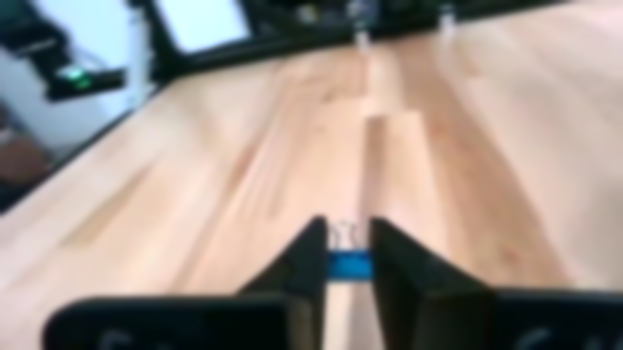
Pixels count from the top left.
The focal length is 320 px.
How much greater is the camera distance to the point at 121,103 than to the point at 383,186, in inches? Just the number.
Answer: 11.0
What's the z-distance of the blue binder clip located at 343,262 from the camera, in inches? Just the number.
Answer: 3.8
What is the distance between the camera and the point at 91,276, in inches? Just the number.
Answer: 7.5
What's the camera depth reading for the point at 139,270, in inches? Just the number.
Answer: 7.3
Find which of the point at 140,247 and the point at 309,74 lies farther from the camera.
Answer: point at 309,74
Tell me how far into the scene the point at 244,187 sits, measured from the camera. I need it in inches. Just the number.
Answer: 8.9
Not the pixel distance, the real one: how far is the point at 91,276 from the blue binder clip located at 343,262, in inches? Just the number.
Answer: 7.0
